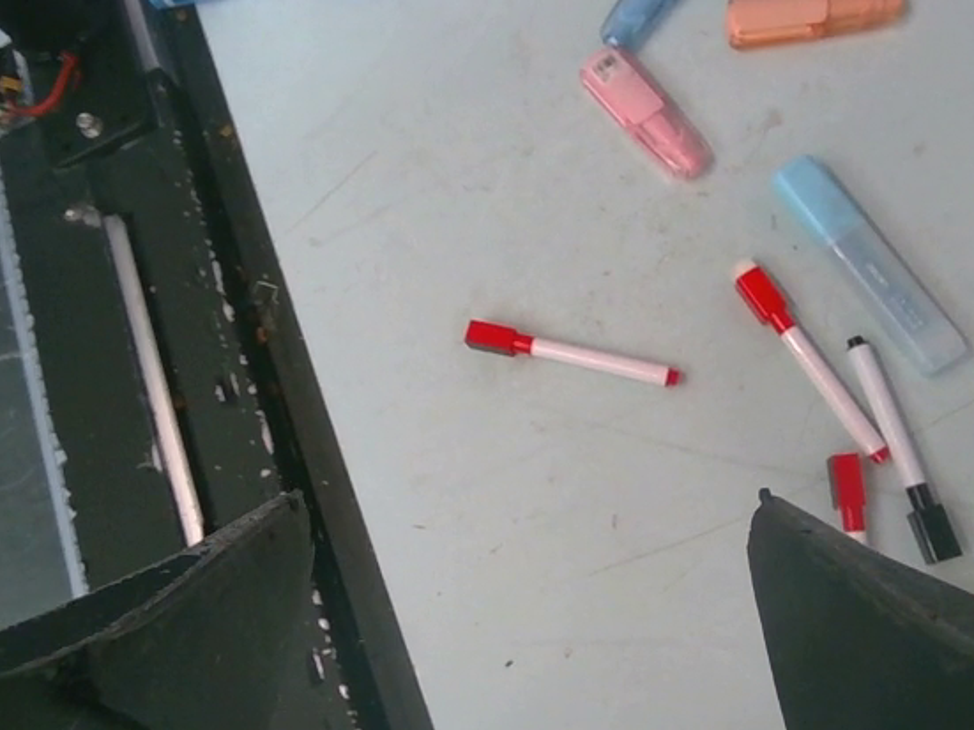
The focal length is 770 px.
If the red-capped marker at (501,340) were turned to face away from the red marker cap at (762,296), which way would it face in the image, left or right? Left.
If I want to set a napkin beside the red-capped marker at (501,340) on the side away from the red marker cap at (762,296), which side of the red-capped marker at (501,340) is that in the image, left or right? Left.
